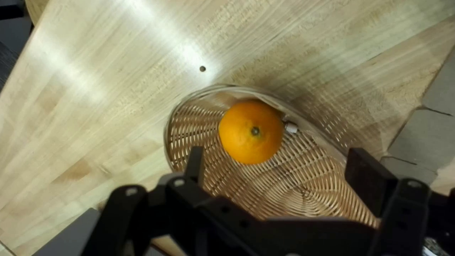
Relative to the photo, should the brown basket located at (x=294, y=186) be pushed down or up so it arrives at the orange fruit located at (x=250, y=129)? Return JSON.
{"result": "up"}
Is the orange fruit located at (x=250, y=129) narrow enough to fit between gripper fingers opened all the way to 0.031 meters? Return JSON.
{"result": false}
